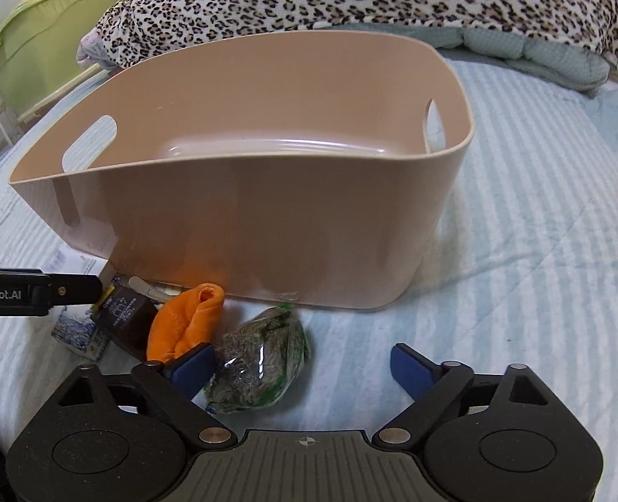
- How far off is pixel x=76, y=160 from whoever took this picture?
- Approximately 0.359 m.
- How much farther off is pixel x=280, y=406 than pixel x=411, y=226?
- 0.031 m farther.
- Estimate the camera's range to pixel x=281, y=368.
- It's about 0.128 m away.
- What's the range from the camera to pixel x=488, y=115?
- Its depth is about 0.312 m.
